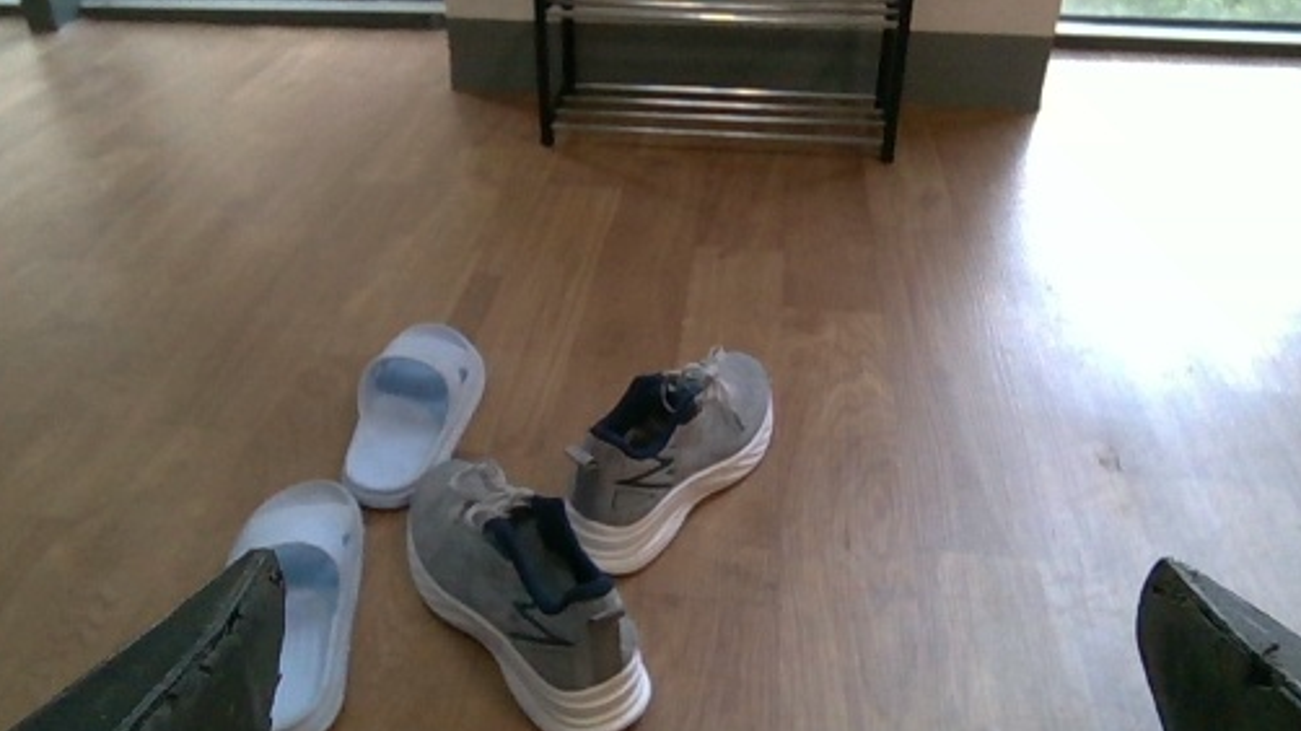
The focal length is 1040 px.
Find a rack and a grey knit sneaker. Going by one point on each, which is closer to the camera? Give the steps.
Rack: pixel (853, 120), depth ≈ 160.2 cm
Grey knit sneaker: pixel (498, 563), depth ≈ 70.8 cm
Depths: 70.8 < 160.2
Closer: grey knit sneaker
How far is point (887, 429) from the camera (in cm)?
95.4
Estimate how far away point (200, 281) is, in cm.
118.2
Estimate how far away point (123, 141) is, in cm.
153.4
